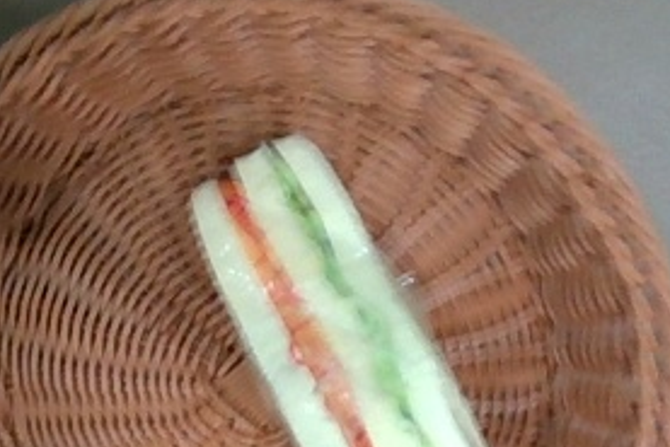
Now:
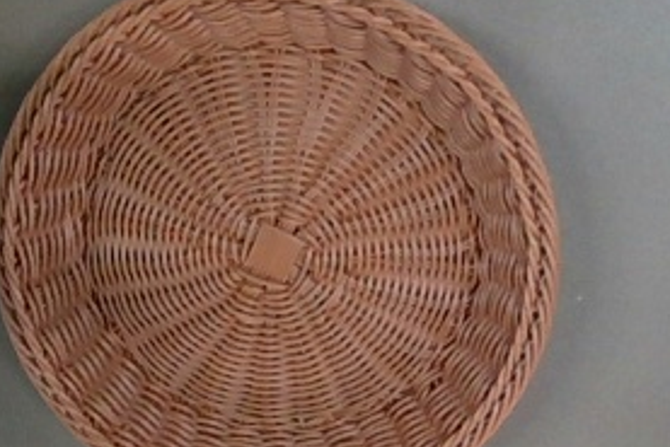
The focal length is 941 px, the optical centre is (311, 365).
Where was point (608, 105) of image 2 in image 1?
out of view
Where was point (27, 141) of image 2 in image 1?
out of view
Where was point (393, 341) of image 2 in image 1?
out of view
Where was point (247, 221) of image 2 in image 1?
hidden
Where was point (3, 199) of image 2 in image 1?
out of view
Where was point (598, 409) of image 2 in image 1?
out of view
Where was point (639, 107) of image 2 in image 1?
out of view
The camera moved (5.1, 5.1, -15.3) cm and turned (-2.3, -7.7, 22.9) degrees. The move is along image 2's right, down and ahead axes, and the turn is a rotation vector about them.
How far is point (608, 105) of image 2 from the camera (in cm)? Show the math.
Same point in image 1: out of view, so can't triangulate
Depth: about 48.5 cm
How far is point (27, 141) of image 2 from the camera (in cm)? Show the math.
Same point in image 1: out of view, so can't triangulate
Depth: about 46.9 cm
